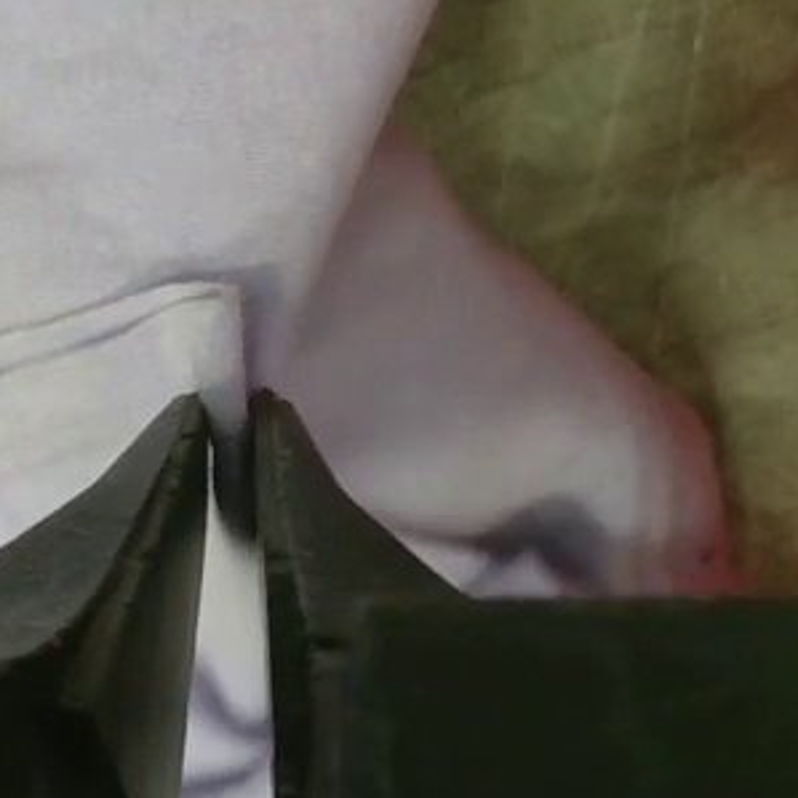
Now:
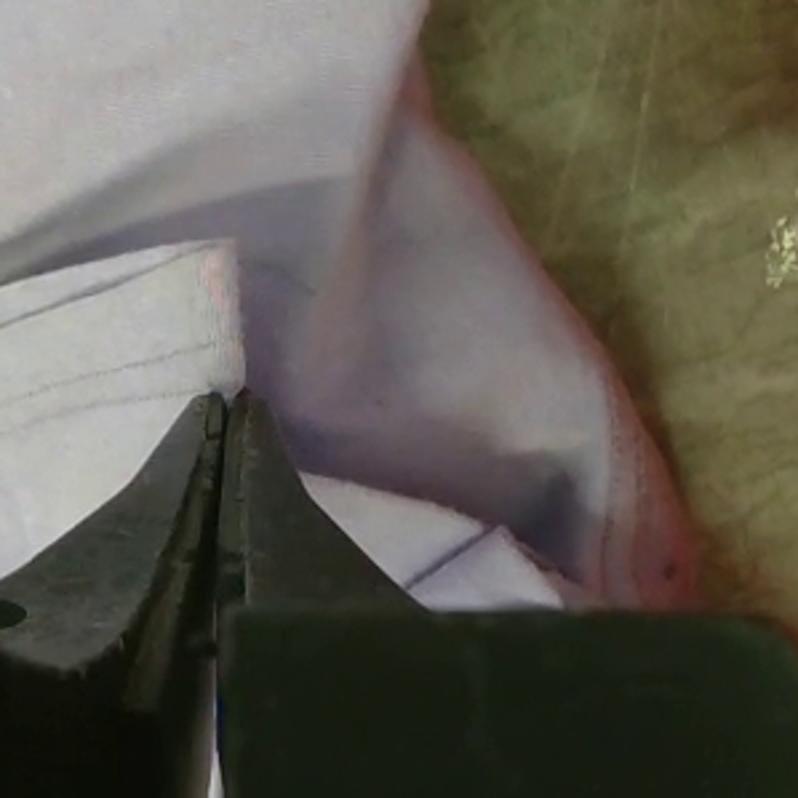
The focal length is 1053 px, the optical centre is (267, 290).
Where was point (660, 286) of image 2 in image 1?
[716, 248]
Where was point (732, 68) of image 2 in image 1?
[795, 4]
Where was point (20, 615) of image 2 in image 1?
on the gripper
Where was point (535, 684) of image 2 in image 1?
on the gripper
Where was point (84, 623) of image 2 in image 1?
on the gripper
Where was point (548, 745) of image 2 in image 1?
on the gripper
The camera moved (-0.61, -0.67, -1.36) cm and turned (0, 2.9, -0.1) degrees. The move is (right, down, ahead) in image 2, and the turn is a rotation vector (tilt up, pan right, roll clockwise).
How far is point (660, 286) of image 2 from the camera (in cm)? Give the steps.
In image 1: (716, 248)
Lens distortion: small
Without the rotation = (716, 248) rotated by (0, -2.9, 0.1) degrees = (654, 250)
Shift in y = 250 − 286 = -36 px
Pixels from centre = 250 − 290 = -40 px
Depth = (focal length × move down − pixels from centre × move ahead) ÷ shift = (1053 × (-0.67) − (-40) × (-1.36)) ÷ (-36) = (-705.51 − 54.4) ÷ (-36) = -759.91 ÷ (-36) = 21.1 cm
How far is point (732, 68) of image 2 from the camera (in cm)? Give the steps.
In image 1: (795, 4)
Lens distortion: small
Without the rotation = (795, 4) rotated by (0, -2.9, 0.1) degrees = (730, 12)
Shift in y = 12 − 68 = -56 px
Pixels from centre = 12 − 290 = -278 px
Depth = (focal length × move down − pixels from centre × move ahead) ÷ shift = (1053 × (-0.67) − (-278) × (-1.36)) ÷ (-56) = (-705.51 − 378.08) ÷ (-56) = -1083.59 ÷ (-56) = 19.3 cm
